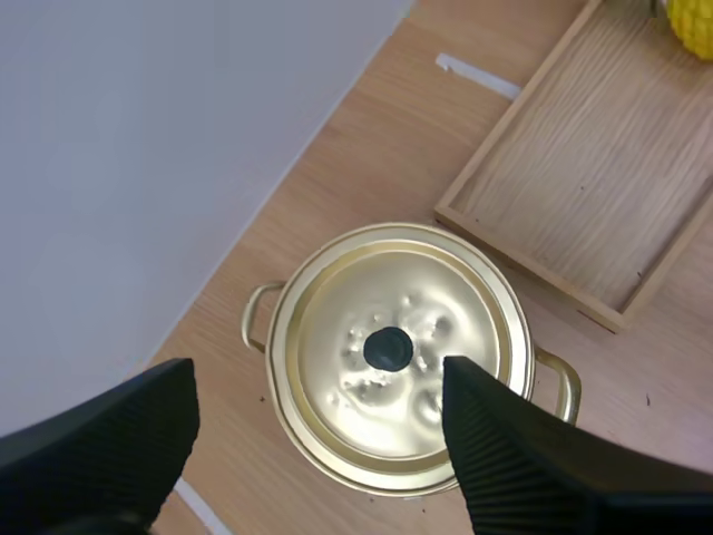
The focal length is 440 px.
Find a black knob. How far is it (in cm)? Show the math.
Pixel: (389, 349)
Endpoints: (363, 349), (412, 349)
Size in pixels = 412 - 363 = 49 px
True size ≈ 2.9 cm
Depth = focal length * true size / size in pixels = 440 * 2.9 / 49 = 26.0 cm
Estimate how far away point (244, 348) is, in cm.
39.2
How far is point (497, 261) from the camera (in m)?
0.344
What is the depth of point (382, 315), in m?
0.285
